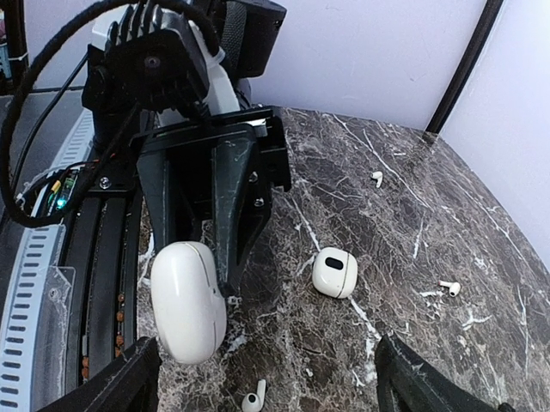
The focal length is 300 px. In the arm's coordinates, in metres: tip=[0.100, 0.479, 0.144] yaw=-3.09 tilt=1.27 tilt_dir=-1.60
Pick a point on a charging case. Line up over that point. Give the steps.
Charging case: at (187, 300)
Where the gripper would land: (223, 404)
Gap right in the picture ~ -0.030 m
Gap up in the picture ~ 0.020 m
Picture right, in the arm's axes = (cos(yaw), sin(yaw)) = (cos(-3.09), sin(-3.09)) = (-0.999, -0.052)
Picture up, in the arm's axes = (-sin(yaw), cos(yaw)) = (0.052, -0.999)
Move = gap right * picture right + gap up * picture up = -0.030 * (-0.999, -0.052) + 0.020 * (0.052, -0.999) = (0.031, -0.018) m
New position = tip + move = (0.100, 0.479) + (0.031, -0.018) = (0.131, 0.461) m
Distance to move = sqrt(0.031**2 + (-0.018)**2) = 0.036 m
Lined up before moving (within 0.02 m)? 0.036 >= 0.02, so no
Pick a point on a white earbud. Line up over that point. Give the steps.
White earbud: at (253, 402)
Where the gripper would land: (223, 404)
Gap right in the picture ~ 0.022 m
Gap up in the picture ~ 0.003 m
Picture right, in the arm's axes = (cos(yaw), sin(yaw)) = (cos(-3.09), sin(-3.09)) = (-0.999, -0.052)
Picture up, in the arm's axes = (-sin(yaw), cos(yaw)) = (0.052, -0.999)
Move = gap right * picture right + gap up * picture up = 0.022 * (-0.999, -0.052) + 0.003 * (0.052, -0.999) = (-0.022, -0.004) m
New position = tip + move = (0.100, 0.479) + (-0.022, -0.004) = (0.078, 0.475) m
Distance to move = sqrt((-0.022)**2 + (-0.004)**2) = 0.022 m
Lined up before moving (within 0.02 m)? 0.022 >= 0.02, so no
